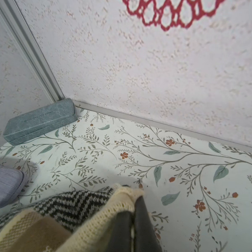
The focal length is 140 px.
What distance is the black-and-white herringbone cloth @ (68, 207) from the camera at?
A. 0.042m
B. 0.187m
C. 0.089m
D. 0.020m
B

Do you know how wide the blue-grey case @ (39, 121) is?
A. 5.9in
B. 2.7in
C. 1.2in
B

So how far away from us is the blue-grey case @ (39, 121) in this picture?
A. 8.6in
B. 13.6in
B

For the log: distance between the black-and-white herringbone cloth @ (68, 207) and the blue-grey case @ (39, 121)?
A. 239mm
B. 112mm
A

